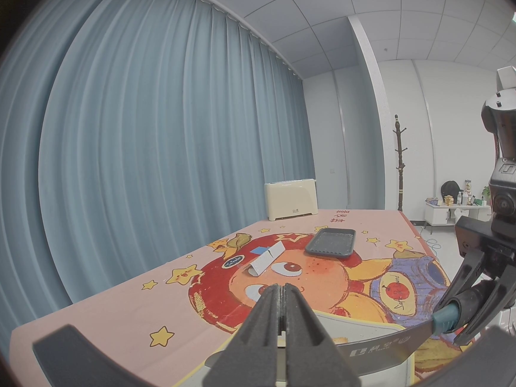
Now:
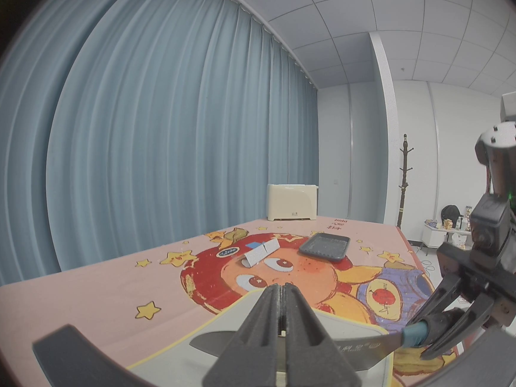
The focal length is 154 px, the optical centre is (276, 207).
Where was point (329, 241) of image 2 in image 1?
[334, 236]
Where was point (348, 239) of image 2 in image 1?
[353, 231]
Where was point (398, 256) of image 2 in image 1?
[406, 244]
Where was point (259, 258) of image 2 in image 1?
[266, 265]
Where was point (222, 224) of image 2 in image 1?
[224, 231]
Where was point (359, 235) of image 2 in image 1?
[364, 226]
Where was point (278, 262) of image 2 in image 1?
[285, 266]
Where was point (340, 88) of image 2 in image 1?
[325, 76]
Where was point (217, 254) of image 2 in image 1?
[223, 265]
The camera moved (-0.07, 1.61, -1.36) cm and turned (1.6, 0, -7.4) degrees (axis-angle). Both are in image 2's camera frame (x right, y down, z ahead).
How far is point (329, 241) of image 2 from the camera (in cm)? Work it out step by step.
Match in image 1: (334, 236)
Lens distortion: small
With the camera's turn undone = (334, 236) rotated by (-1.6, 0, 7.4) degrees = (330, 248)
Disparity in y = 248 − 241 = 7 px, too small to triangulate
Depth by eye ≈ 41.9 cm
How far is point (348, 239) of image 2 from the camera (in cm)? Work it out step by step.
Match in image 1: (353, 231)
Lens distortion: too large to triangulate
Depth by eye ≈ 41.9 cm
